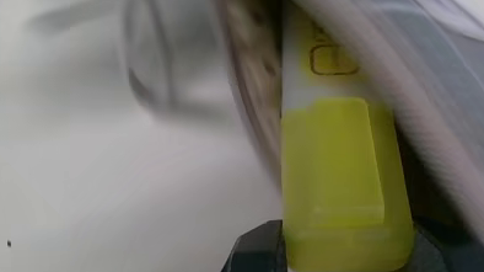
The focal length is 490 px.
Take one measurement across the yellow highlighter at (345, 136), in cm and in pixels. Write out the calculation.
Real span ≈ 2.3 cm
Opposite edges: (282, 139), (395, 135)
Span in the image = √((395 - 282)² + (139 - 135)²) = 113 px
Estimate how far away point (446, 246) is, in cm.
7.8
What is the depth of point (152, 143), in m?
0.161
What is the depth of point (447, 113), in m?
0.091
